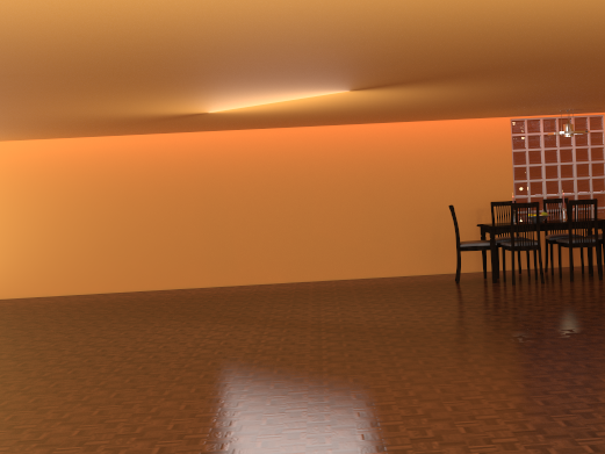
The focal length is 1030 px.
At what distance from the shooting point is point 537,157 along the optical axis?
11.6m

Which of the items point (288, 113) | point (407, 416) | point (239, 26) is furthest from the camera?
point (288, 113)

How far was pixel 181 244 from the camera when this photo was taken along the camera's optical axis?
11632mm

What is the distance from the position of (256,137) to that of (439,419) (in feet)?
24.4

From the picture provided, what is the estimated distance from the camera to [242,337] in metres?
7.45

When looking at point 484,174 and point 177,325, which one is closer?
point 177,325

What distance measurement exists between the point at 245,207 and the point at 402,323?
169 inches

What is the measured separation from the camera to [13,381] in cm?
618

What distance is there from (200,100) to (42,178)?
184 inches

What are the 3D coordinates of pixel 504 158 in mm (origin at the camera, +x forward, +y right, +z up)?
(11546, 2291, 777)

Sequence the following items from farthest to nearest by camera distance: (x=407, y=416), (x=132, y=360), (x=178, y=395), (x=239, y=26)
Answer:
(x=132, y=360) > (x=178, y=395) > (x=407, y=416) > (x=239, y=26)

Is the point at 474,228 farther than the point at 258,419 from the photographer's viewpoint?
Yes

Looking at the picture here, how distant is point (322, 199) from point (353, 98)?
3796mm

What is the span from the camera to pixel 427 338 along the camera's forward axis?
6.83 meters

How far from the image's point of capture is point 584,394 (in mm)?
4776

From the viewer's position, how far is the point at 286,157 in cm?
1158

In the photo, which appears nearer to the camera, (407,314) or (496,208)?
(407,314)

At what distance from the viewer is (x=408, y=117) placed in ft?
34.3

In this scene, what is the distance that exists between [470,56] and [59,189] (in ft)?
23.2

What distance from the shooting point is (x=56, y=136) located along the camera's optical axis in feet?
35.4

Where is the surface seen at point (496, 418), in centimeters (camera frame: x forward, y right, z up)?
(441, 84, -83)

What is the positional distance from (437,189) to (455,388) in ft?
21.7

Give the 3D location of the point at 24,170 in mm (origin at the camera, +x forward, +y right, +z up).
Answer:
(11630, -3048, 627)
